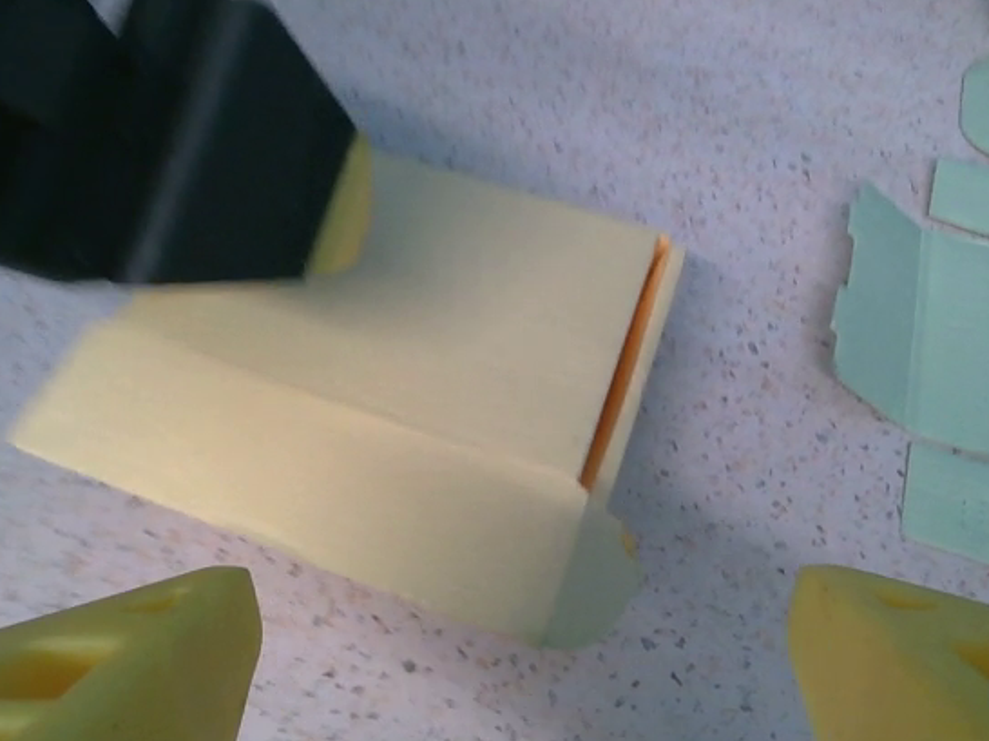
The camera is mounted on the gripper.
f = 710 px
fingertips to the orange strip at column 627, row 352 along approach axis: 11.9 cm
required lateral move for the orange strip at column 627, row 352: right
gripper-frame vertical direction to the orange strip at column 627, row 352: down
